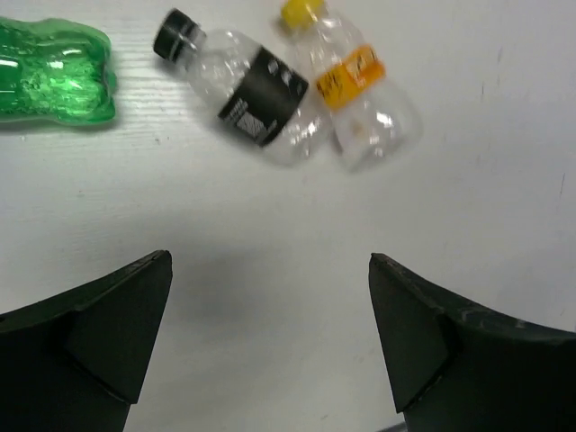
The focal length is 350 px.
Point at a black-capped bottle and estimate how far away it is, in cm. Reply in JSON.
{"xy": [256, 100], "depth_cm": 23.4}
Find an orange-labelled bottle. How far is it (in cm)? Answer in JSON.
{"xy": [355, 85], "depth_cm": 26.1}
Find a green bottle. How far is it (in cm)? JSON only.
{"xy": [54, 73], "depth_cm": 20.3}
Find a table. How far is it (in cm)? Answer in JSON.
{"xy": [271, 199], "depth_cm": 31.2}
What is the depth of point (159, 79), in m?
0.266
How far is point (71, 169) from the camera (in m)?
0.258
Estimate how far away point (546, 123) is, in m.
0.402
